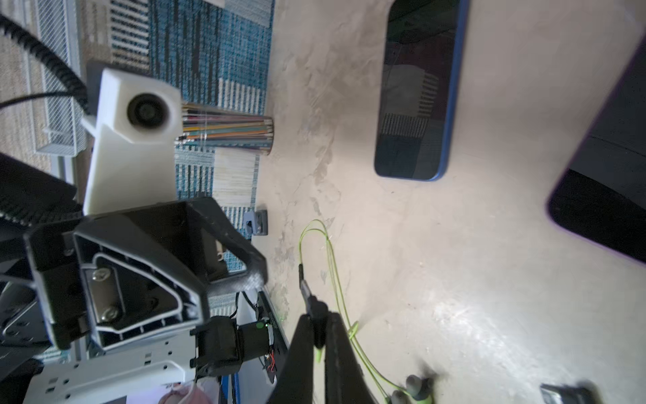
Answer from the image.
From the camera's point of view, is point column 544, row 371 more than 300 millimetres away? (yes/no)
No.

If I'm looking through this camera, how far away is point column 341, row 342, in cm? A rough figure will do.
8 centimetres.

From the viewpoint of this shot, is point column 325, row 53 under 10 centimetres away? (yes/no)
No.

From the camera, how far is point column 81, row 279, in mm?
124 millimetres.

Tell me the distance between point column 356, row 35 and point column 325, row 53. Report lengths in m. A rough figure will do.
0.07 metres.

